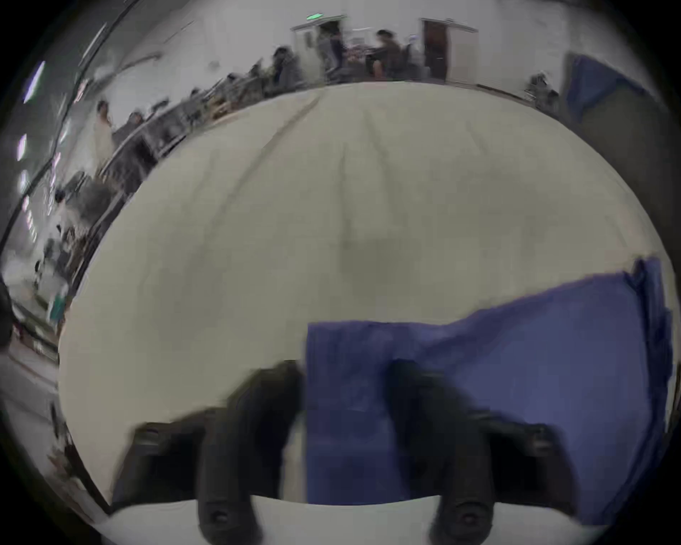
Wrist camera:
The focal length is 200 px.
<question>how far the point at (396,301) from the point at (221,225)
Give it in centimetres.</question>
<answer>18</answer>
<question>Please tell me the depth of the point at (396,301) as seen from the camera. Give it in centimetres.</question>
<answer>12</answer>
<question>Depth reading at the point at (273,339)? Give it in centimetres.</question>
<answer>12</answer>
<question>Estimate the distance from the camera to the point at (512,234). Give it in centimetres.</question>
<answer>12</answer>
